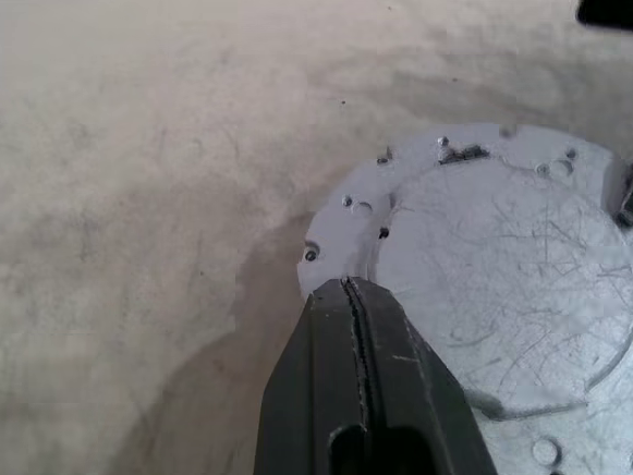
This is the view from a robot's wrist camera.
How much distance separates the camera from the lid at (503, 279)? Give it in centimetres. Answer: 9.8 cm
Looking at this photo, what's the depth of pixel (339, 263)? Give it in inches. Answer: 4.3 in
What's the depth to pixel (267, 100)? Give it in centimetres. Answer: 18.9 cm
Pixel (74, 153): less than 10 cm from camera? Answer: No
